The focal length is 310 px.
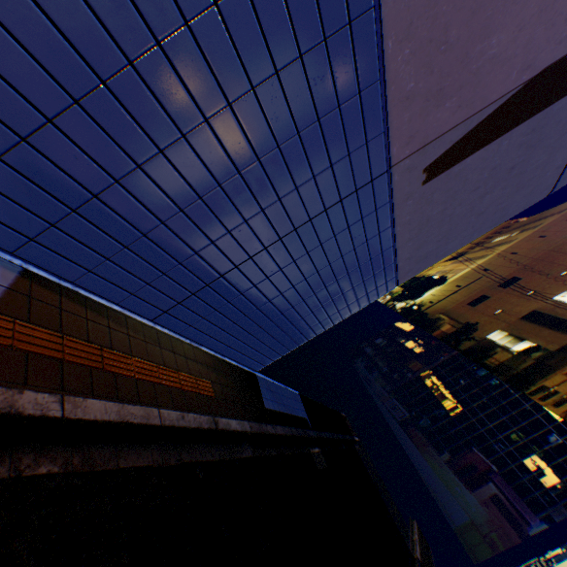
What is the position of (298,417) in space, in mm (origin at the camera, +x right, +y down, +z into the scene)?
(471, 4298, 10051)

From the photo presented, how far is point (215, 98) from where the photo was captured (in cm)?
295

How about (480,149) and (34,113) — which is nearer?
(34,113)

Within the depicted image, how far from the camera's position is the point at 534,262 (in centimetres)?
3378

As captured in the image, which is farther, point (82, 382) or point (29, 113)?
point (82, 382)

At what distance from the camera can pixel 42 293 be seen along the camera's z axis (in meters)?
3.36

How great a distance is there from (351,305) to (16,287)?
6.67 m

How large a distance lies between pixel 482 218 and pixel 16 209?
342 inches

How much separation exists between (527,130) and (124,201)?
6739 mm

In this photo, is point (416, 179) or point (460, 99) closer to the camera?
point (460, 99)

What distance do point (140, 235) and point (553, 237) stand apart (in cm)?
4646

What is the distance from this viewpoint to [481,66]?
406 centimetres

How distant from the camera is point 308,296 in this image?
670 centimetres

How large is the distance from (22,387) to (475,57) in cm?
610

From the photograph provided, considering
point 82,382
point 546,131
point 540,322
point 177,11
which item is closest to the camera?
point 177,11

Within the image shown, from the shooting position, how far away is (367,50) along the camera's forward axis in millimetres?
3228

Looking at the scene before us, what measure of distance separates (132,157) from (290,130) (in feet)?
5.72

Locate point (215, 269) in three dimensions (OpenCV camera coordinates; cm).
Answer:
(-106, -22, 478)

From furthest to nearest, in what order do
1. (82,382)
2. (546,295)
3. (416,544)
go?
(546,295) > (416,544) > (82,382)

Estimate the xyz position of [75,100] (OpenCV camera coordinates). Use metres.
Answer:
(-1.72, -1.51, 2.50)

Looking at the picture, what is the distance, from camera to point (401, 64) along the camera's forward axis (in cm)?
355

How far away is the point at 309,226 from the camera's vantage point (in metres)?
4.97

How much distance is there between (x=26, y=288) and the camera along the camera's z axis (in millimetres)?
3213
